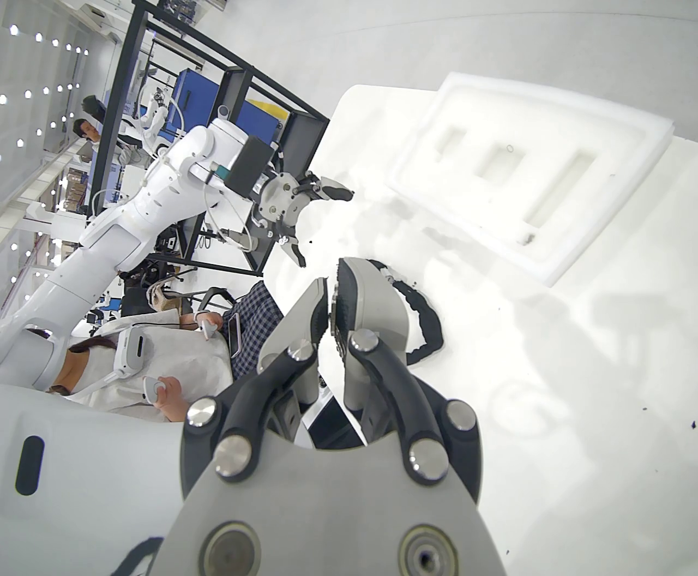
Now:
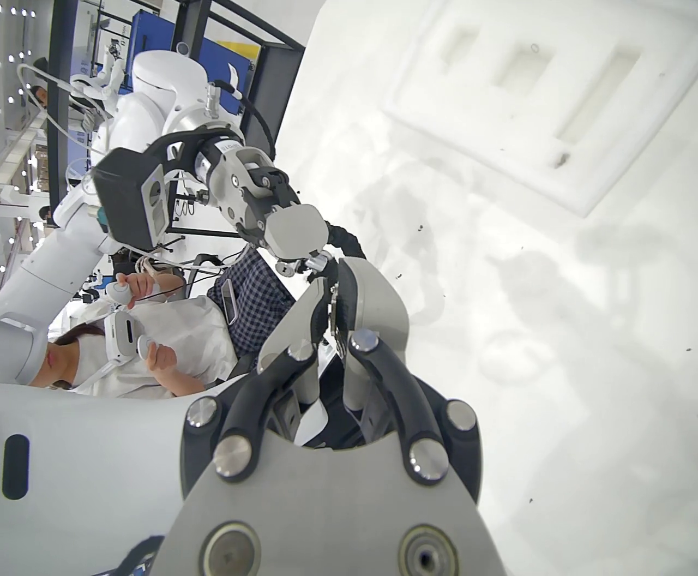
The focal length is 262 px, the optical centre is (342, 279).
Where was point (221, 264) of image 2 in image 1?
[231, 298]
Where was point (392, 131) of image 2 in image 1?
[395, 200]
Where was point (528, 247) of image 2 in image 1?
[504, 309]
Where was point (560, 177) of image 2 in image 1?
[527, 252]
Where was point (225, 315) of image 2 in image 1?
[229, 348]
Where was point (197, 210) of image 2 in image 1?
[214, 246]
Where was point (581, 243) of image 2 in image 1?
[548, 308]
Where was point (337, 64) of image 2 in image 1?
[353, 140]
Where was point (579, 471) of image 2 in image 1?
[552, 523]
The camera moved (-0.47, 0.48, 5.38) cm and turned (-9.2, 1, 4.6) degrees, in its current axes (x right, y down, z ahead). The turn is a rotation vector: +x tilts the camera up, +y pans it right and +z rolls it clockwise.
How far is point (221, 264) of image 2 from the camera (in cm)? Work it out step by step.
Same point in image 1: (231, 298)
Lens distortion: small
Without the rotation = (231, 298) rotated by (9.2, -1, -4.6) degrees = (226, 265)
Shift in x = 226 − 221 = 5 px, too small to triangulate
Depth ≈ 104.7 cm
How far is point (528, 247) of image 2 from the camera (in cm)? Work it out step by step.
Same point in image 1: (504, 309)
Lens distortion: too large to triangulate
Depth ≈ 29.8 cm
